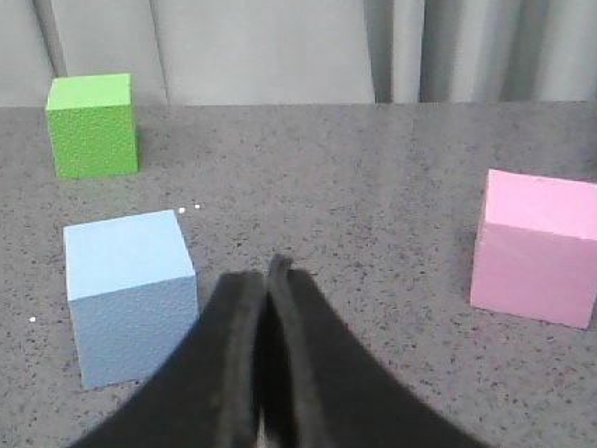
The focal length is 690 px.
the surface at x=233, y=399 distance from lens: 7.6 centimetres
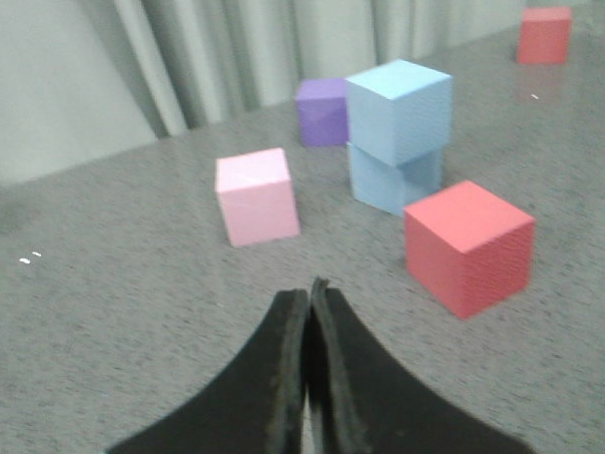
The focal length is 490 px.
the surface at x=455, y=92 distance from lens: 64.5 centimetres
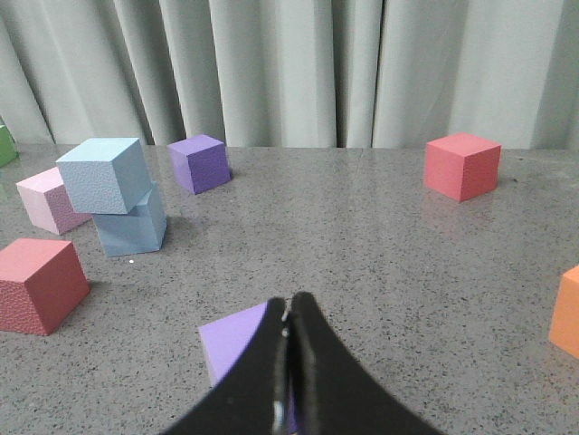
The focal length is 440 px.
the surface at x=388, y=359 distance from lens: 34.1 centimetres
